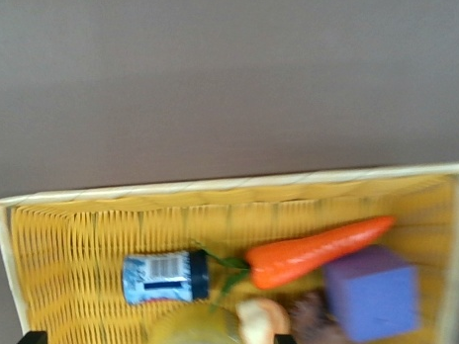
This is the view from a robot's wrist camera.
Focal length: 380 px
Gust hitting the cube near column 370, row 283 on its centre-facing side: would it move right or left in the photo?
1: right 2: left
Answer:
1
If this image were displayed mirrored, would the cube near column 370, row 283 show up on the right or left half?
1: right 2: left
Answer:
2
